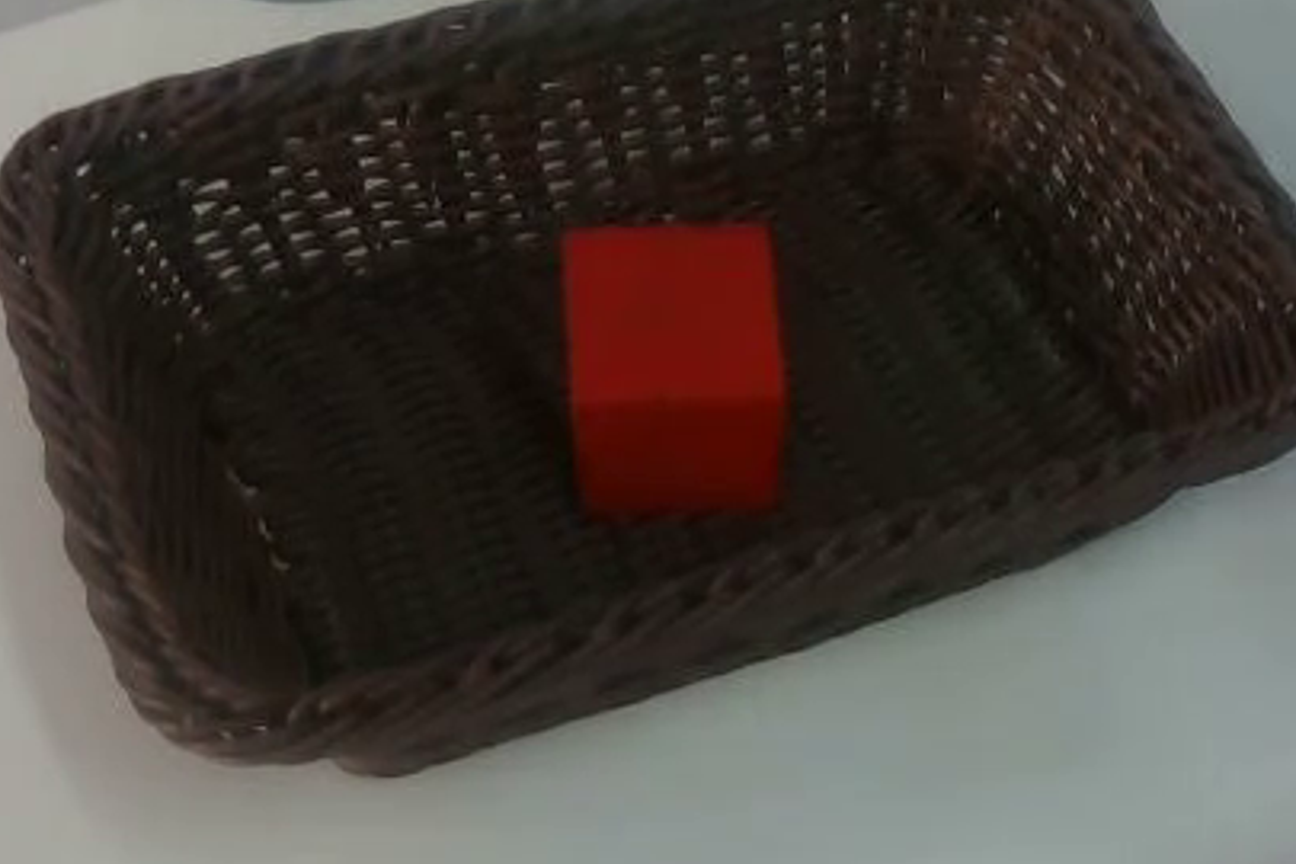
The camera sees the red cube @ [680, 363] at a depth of 45 centimetres.
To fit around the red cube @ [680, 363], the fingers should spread 5 centimetres.
